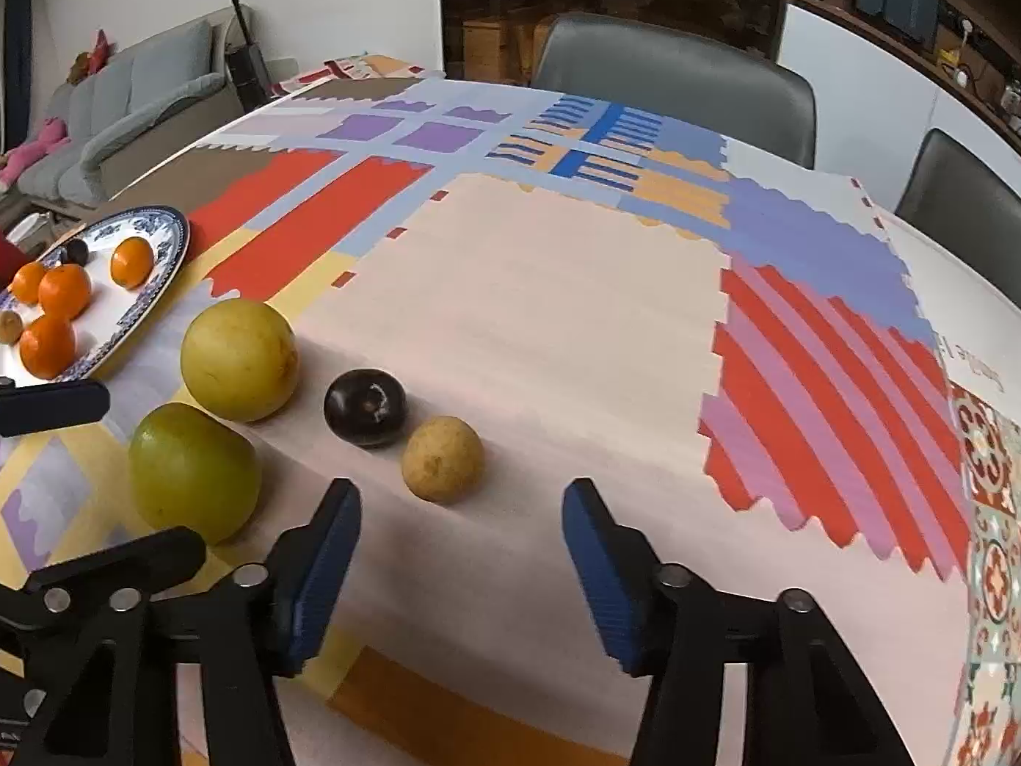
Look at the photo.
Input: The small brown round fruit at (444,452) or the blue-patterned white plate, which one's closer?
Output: small brown round fruit
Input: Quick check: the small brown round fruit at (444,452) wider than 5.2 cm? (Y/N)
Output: N
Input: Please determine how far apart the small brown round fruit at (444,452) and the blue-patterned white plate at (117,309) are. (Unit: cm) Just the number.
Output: 23.1
